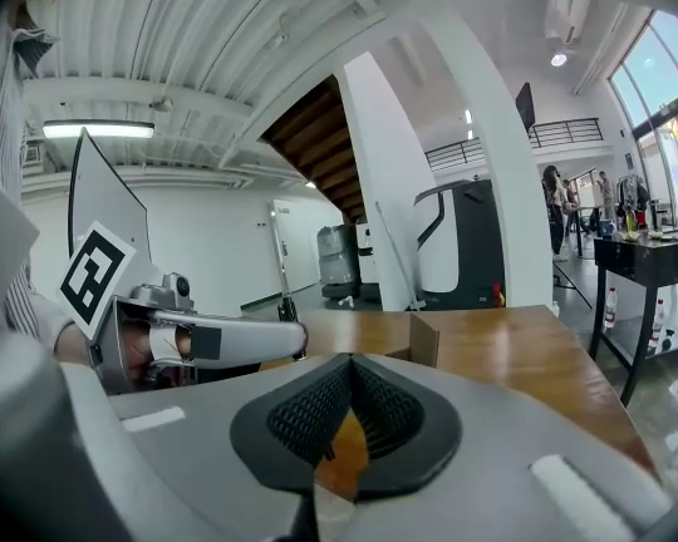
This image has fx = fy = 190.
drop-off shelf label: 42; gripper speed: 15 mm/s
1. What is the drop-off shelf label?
It is 42.
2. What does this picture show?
It shows a wide-angle view from a gripper over a wooden table in a large white room, with another gripper device at the left and people in the background.
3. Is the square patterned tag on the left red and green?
No, it's black and white.
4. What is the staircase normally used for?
It is used for walking between floors.
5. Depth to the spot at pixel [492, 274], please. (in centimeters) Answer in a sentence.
The spot at pixel [492, 274] sits about 103.8 cm away.
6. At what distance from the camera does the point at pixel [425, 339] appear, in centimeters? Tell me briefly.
About 23.4 cm.
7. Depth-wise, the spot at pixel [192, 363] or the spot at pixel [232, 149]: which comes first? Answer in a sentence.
Pretty sure it's the spot at pixel [192, 363].
